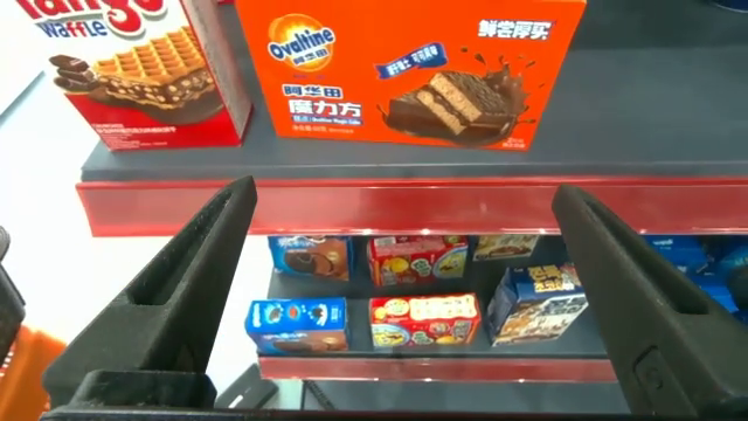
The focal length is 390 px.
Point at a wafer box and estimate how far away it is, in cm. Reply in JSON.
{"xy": [142, 69], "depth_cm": 21.7}
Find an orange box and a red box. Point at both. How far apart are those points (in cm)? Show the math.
Orange box: at (416, 71), depth ~ 21.3 cm
Red box: at (435, 319), depth ~ 51.6 cm
Difference across the image ~ 22.8 cm
Depth difference = 51.6 - 21.3 = 30.3 cm
Straight-line distance = sqrt(difference across the image**2 + depth difference**2) = sqrt(22.8**2 + 30.3**2) = 37.9 cm
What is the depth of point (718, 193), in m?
0.24
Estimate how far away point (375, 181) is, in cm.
24.6
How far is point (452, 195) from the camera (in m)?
0.25
